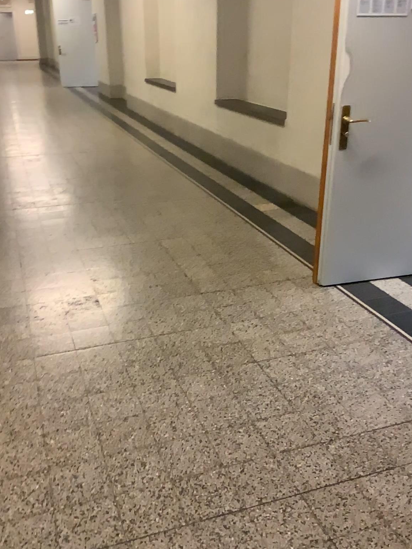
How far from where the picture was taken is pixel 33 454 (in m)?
2.12

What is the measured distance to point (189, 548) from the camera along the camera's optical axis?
176cm

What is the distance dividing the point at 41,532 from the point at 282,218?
10.7 feet

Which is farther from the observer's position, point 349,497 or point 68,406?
point 68,406

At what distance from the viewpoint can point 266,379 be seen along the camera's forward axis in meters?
2.59

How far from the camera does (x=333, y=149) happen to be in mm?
3185

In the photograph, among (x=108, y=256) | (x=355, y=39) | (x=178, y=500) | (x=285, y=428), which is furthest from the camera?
(x=108, y=256)

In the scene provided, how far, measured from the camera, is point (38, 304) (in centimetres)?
325

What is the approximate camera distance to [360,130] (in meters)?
3.16

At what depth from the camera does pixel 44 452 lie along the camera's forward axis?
84.2 inches

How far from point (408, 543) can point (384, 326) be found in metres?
1.41

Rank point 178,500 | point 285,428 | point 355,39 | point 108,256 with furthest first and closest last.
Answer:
point 108,256, point 355,39, point 285,428, point 178,500

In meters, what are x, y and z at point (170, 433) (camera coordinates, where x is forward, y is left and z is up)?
(2.24, 0.14, -0.62)

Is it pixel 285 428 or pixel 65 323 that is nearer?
pixel 285 428

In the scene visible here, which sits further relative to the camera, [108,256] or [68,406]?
[108,256]

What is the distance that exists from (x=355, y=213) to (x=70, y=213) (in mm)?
2416

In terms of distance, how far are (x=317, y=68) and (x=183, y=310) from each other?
2412 mm

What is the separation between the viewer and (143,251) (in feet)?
13.2

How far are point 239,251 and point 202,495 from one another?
2.28 m

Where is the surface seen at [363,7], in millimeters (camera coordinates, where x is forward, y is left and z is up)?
(2904, -809, 1375)

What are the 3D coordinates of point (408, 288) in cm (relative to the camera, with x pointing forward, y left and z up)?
(345, -122, -9)

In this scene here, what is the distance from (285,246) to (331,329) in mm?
1194

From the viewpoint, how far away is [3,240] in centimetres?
417
